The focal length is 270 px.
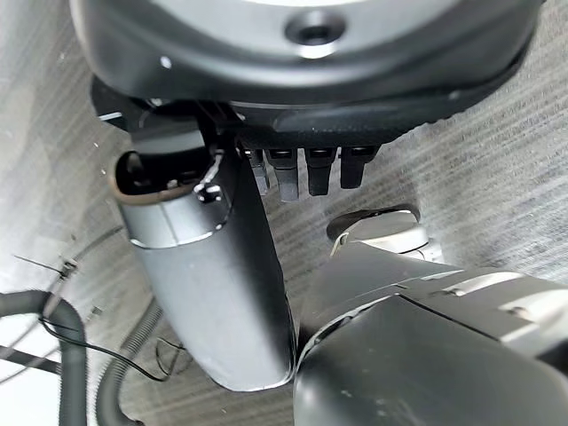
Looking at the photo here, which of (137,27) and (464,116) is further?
(464,116)

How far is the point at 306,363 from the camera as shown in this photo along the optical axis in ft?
0.305

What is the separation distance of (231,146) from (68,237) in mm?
1125

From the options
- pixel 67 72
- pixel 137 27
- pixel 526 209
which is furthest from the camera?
pixel 67 72

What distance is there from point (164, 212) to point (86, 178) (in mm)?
1015

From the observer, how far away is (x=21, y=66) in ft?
3.003

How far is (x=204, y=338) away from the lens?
75mm

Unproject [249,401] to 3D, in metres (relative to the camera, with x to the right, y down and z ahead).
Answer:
(-0.090, 0.487, 0.726)

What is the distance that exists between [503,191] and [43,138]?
4.342ft

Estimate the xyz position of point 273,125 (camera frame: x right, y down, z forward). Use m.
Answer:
(-0.002, -0.022, 0.062)

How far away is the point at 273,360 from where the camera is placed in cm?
8.4

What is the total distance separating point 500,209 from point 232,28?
62.1cm

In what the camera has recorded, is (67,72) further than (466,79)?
Yes

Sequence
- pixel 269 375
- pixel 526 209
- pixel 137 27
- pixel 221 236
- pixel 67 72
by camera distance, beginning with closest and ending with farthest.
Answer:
1. pixel 137 27
2. pixel 221 236
3. pixel 269 375
4. pixel 526 209
5. pixel 67 72

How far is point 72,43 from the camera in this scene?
0.813 metres

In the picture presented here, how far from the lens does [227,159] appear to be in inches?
2.33

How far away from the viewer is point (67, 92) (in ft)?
2.779

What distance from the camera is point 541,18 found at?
44.3 centimetres

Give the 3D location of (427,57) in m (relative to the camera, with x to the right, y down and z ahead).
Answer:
(0.025, -0.028, 0.046)

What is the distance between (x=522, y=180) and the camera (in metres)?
0.486

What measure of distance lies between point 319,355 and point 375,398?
26 millimetres

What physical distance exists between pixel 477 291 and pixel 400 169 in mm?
506

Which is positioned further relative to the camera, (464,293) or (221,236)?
(464,293)
